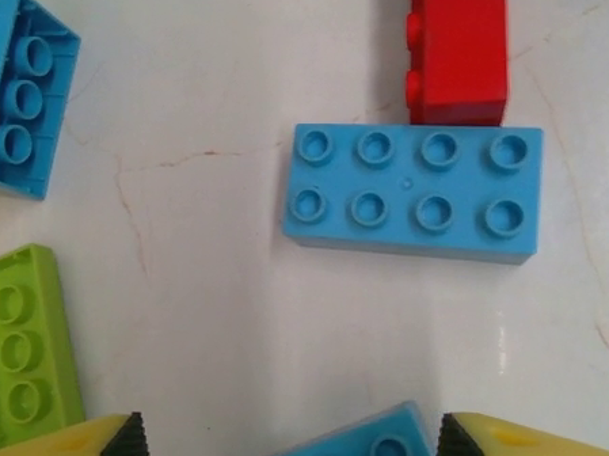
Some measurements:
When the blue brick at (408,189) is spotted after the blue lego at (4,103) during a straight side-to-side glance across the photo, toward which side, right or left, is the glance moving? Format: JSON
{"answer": "right"}

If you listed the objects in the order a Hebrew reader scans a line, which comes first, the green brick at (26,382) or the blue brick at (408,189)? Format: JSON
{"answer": "the blue brick"}

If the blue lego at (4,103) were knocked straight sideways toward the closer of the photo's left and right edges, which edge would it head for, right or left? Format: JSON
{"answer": "left"}

